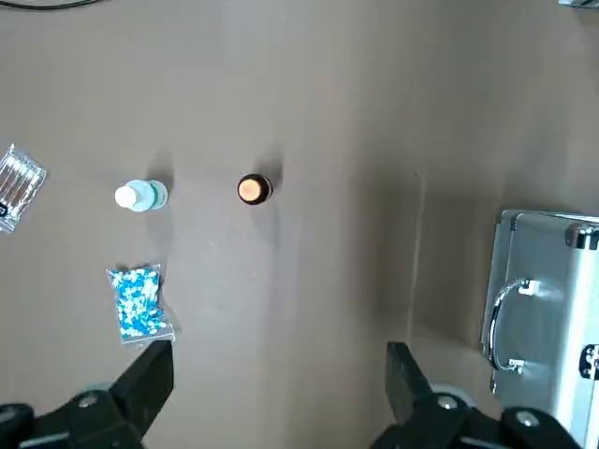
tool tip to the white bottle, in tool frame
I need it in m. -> 0.222 m to the left / 0.053 m up / 0.356 m forward.
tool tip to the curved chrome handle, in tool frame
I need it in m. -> 0.252 m to the right / 0.139 m down / 0.250 m forward.
